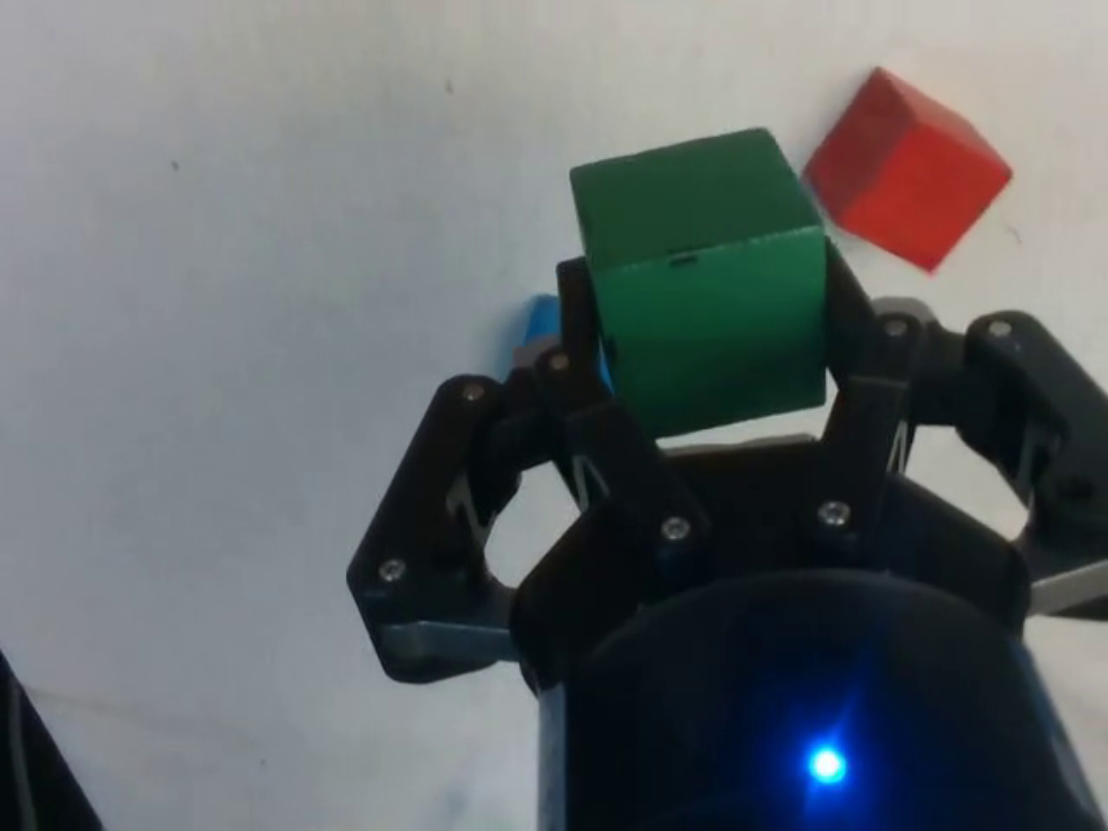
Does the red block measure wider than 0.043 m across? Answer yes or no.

yes

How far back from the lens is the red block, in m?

approx. 0.39 m

